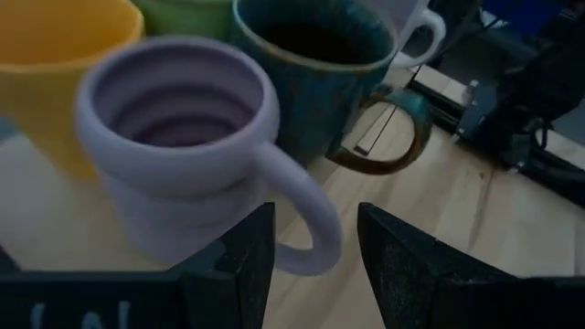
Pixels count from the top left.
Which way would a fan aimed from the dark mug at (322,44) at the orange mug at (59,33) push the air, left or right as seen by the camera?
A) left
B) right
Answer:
A
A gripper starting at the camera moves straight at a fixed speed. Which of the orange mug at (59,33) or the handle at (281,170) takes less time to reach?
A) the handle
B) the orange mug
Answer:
A
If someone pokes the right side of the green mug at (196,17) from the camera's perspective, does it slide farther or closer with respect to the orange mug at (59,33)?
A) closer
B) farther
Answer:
A
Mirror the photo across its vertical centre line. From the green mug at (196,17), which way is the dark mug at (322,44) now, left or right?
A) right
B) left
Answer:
B
